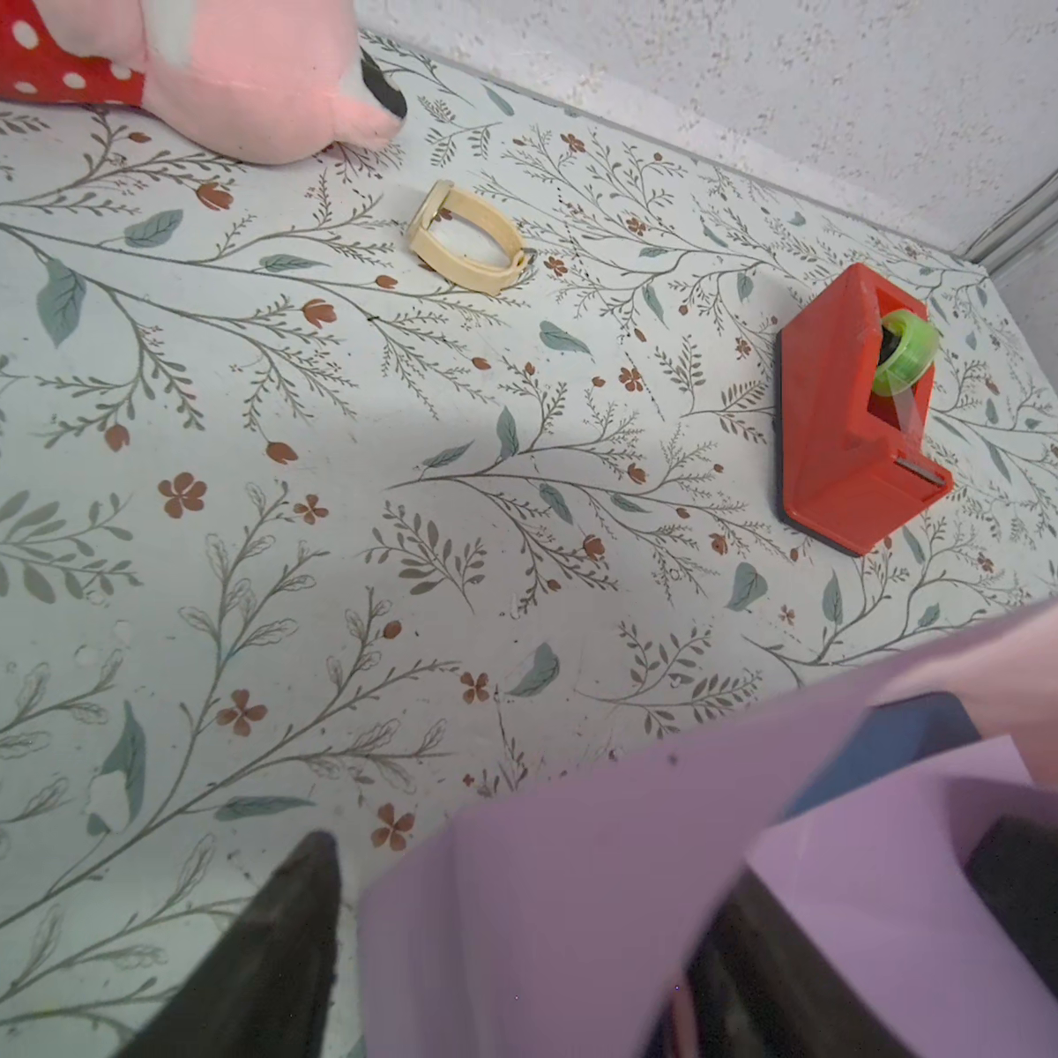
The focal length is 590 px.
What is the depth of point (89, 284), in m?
0.241
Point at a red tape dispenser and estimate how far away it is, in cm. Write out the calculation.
Location: (856, 350)
Opposite edges: (854, 264), (869, 551)
Size in the image = √((869 − 854)² + (551 − 264)²) = 287 px
Real size ≈ 16.3 cm
Depth = focal length × real size / size in the image = 590 × 16.3 / 287 = 33.5 cm
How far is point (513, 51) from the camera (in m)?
0.451
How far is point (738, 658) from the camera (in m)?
0.288
